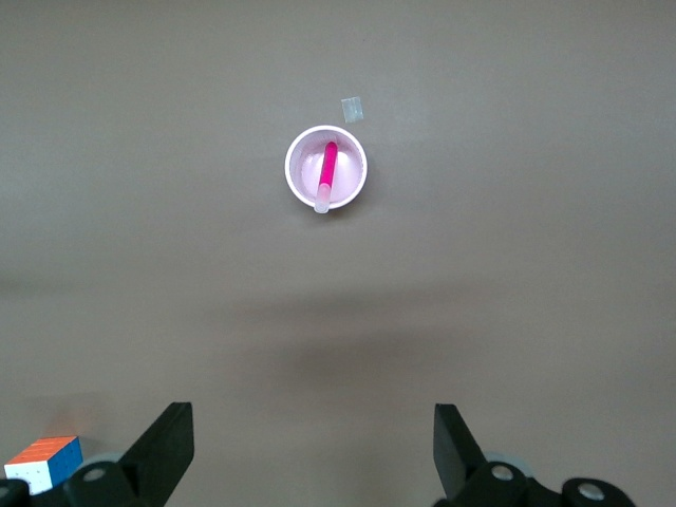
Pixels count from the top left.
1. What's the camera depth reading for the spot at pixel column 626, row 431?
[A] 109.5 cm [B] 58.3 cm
[B] 58.3 cm
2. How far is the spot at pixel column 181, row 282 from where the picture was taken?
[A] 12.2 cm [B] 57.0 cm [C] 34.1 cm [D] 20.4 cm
[B] 57.0 cm
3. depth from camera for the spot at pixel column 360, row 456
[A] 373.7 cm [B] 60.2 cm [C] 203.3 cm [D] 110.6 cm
[B] 60.2 cm
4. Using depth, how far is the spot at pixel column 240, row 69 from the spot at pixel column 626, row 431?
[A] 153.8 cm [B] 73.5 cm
[B] 73.5 cm
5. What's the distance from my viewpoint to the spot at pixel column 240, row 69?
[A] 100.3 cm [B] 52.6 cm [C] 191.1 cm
[B] 52.6 cm
